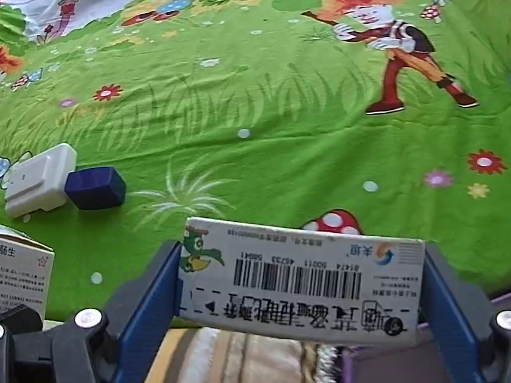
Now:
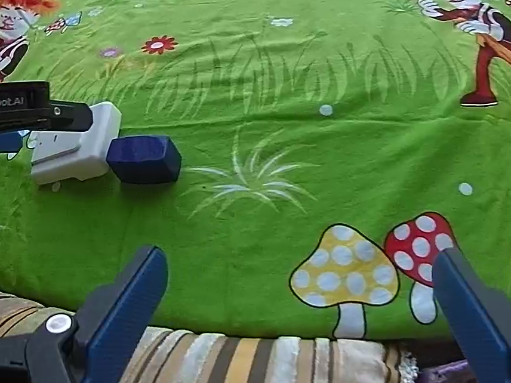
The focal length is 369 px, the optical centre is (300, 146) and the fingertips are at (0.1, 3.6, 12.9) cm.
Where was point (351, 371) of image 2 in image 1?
[264, 350]
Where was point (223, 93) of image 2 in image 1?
[159, 129]
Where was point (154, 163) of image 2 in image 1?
[102, 189]
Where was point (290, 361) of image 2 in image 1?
[209, 342]
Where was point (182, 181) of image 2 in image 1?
[127, 204]
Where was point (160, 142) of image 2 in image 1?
[107, 171]
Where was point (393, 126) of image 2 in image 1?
[303, 140]
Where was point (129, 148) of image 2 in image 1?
[82, 179]
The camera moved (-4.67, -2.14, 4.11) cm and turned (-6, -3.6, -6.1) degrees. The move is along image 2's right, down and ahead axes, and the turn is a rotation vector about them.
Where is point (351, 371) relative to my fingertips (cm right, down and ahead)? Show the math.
Match in image 1: (264, 350)
Lens distortion: too large to triangulate
Depth ≈ 16.3 cm
Right of the camera ≈ 2.6 cm
Down from the camera ≈ 11.6 cm
From the fingertips = (right, down, depth) - fingertips = (2.6, 11.6, 16.3) - (0.1, 3.6, 12.9) = (2.5, 8.0, 3.4) cm
Would closing now pinch that exact spot? no
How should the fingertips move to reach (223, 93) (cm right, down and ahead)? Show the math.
Match in image 1: (159, 129)
Lens distortion: too large to triangulate
Depth ≈ 30.2 cm
Right of the camera ≈ -6.5 cm
Down from the camera ≈ -4.4 cm
From the fingertips = (right, down, depth) - fingertips = (-6.5, -4.4, 30.2) - (0.1, 3.6, 12.9) = (-6.6, -8.0, 17.3) cm
Would closing now pinch that exact spot? no
